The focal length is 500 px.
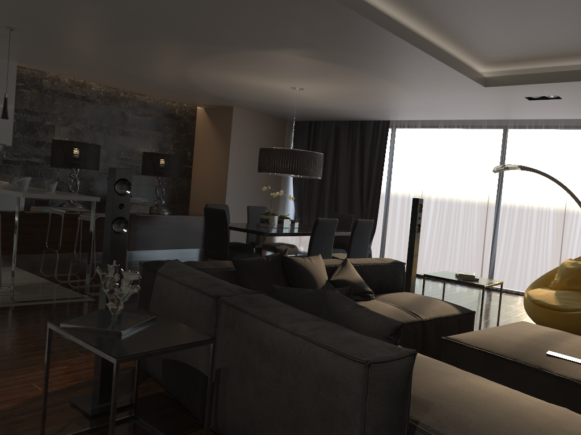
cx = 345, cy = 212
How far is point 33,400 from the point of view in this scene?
8.69ft

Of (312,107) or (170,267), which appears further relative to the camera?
(312,107)

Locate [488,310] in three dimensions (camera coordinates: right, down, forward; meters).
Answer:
(1.72, 1.19, 6.02)

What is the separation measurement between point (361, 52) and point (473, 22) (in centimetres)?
99

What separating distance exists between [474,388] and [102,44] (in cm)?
469

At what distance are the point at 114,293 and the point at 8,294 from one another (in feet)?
11.0

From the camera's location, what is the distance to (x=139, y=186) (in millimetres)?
7956

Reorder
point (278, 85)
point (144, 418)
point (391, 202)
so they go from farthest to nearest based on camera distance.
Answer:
point (391, 202)
point (278, 85)
point (144, 418)

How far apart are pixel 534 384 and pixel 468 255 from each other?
5157 mm

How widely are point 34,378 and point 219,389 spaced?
1.36m

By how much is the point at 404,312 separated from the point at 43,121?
5.84 meters

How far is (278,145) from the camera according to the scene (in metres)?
9.06

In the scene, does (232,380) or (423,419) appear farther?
(232,380)

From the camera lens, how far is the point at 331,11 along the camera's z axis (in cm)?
346

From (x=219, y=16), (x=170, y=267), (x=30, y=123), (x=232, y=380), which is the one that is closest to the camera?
(x=232, y=380)

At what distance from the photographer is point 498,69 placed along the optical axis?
17.1ft

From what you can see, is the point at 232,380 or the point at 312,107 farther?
the point at 312,107

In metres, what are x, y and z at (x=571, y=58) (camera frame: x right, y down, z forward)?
(2.10, -1.43, 4.62)

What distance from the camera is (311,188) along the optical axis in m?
9.17

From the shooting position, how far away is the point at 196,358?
256 cm

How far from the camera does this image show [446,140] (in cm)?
800

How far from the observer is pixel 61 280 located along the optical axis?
220 inches

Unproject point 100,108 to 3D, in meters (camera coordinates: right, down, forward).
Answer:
(-3.62, -1.54, 7.36)
